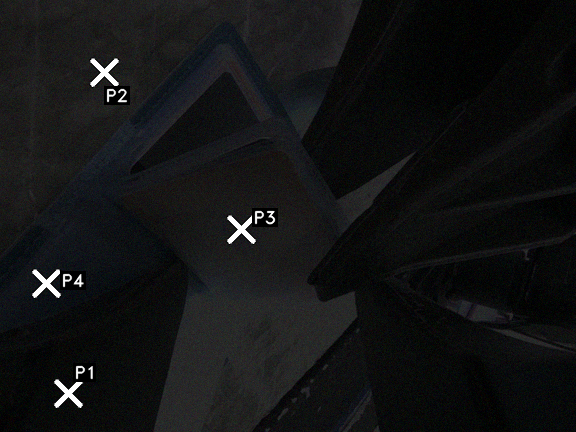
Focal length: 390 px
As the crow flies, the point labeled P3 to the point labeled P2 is 66 millimetres.
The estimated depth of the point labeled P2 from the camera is 121 millimetres.
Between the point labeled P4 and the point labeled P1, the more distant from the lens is the point labeled P4.
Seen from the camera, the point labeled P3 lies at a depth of 128 millimetres.
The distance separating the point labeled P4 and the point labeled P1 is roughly 58 millimetres.
